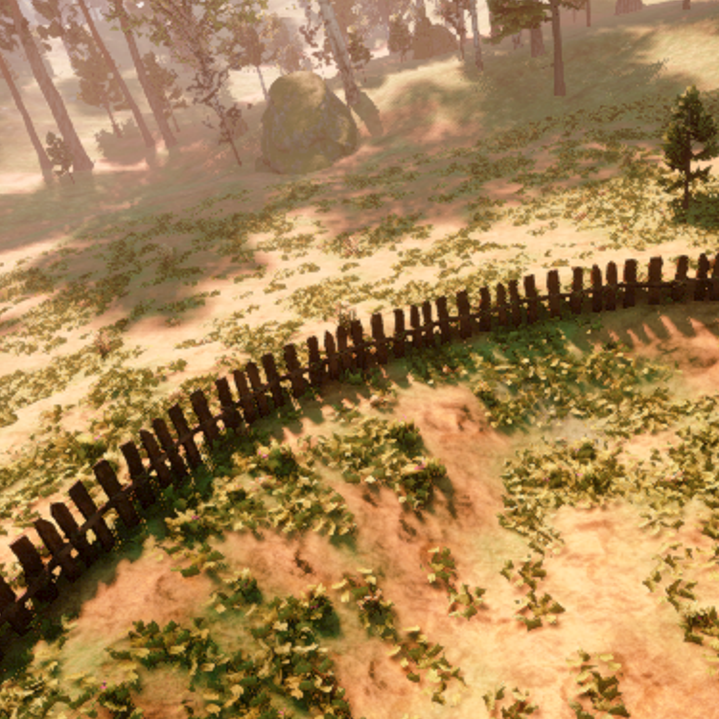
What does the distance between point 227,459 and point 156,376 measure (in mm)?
4558

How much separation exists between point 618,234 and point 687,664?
15.2m

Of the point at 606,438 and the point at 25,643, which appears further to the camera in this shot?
the point at 606,438

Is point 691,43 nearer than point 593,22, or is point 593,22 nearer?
point 691,43

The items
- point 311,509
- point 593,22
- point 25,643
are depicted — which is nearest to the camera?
point 25,643

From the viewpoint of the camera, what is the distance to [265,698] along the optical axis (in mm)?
8116

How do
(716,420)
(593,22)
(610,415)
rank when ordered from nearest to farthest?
1. (716,420)
2. (610,415)
3. (593,22)

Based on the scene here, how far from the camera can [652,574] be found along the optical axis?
985cm

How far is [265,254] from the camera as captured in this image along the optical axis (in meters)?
28.0

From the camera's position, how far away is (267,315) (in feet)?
70.2

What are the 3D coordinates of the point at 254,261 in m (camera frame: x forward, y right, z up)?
(27.22, -4.33, 3.86)

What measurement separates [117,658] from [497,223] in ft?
69.3

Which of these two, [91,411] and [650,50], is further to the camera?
[650,50]

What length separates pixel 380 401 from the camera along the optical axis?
1415 cm

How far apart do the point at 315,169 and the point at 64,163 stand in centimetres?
2291

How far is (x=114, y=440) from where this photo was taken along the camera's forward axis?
13452 mm

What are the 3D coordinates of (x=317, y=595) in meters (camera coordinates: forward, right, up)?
(9.70, -0.69, -3.92)

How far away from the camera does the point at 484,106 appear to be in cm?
4054

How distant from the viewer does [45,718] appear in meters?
7.09

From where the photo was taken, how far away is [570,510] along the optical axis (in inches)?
463

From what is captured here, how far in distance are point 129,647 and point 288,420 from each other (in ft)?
19.9

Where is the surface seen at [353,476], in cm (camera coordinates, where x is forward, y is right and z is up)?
(1209, -9, -239)

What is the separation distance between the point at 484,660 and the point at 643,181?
2138 centimetres
